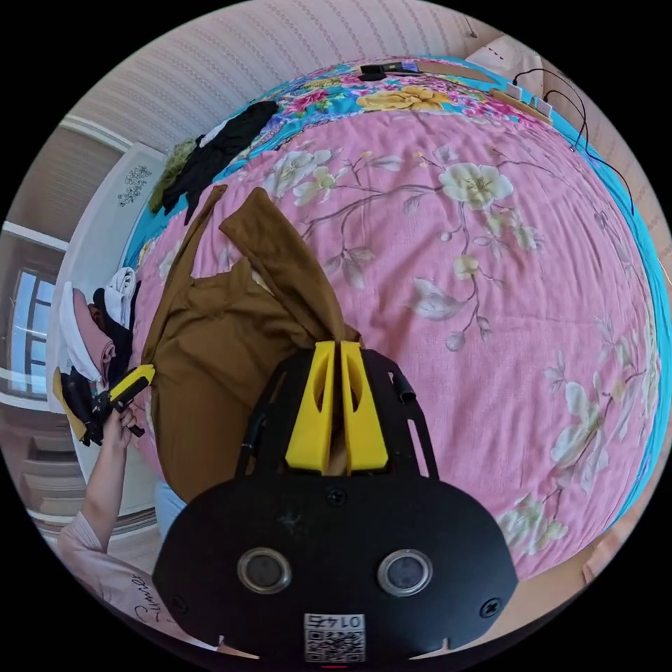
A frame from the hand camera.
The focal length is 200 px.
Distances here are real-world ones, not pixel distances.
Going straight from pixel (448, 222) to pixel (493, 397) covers 0.182 meters.
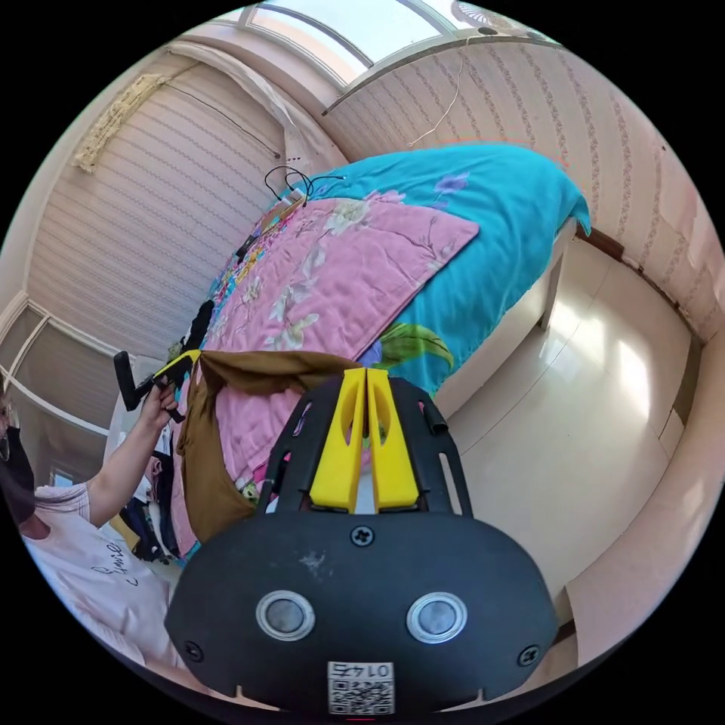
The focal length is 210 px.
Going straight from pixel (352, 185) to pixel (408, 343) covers 0.667 meters.
